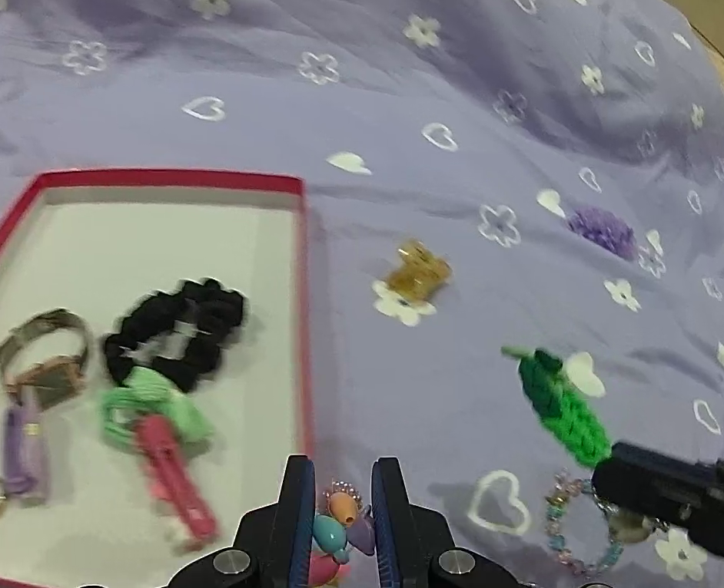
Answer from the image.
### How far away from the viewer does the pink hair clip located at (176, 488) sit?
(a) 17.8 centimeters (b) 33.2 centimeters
(a)

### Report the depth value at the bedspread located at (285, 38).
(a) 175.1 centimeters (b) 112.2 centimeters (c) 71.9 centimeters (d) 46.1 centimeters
(d)

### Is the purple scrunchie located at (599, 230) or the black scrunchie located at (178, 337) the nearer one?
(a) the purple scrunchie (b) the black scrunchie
(b)

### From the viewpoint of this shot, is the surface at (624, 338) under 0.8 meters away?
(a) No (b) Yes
(b)

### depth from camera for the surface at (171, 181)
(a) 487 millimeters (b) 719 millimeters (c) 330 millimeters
(c)

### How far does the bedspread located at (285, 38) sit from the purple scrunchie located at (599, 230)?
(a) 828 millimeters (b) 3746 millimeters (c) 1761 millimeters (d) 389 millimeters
(d)

